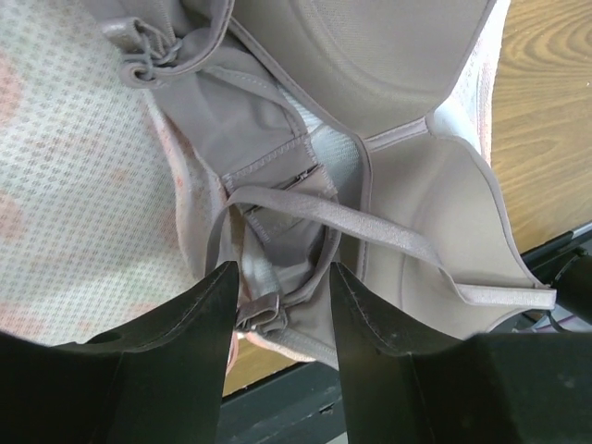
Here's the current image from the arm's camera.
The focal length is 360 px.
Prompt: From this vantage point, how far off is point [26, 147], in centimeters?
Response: Maybe 11.9 cm.

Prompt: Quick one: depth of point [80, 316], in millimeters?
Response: It's about 157 mm away.

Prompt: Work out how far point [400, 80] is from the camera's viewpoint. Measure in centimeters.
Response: Close to 14.1 cm.

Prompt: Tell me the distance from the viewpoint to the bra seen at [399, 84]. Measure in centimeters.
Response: The bra seen at [399, 84] sits about 14.1 cm away.

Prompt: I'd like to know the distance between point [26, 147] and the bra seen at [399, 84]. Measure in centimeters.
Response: Around 13.5 cm.

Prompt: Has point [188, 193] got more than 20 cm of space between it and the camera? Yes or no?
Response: no

